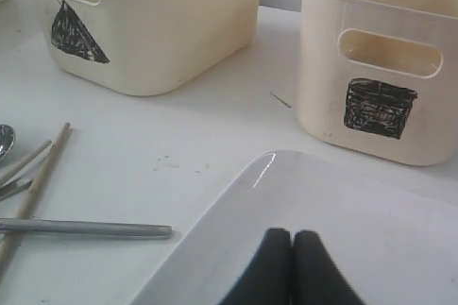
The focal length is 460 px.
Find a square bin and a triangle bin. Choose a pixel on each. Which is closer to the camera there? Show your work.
Square bin: pixel (405, 53), depth ≈ 54.9 cm
Triangle bin: pixel (150, 5), depth ≈ 41.5 cm
Compare the depths: 41.5 < 54.9
Closer: triangle bin
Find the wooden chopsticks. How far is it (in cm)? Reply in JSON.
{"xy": [27, 202], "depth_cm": 34.2}
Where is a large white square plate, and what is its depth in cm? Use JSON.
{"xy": [396, 279], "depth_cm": 31.7}
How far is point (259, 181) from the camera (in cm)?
38.6
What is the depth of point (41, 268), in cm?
29.9
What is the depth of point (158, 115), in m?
0.460
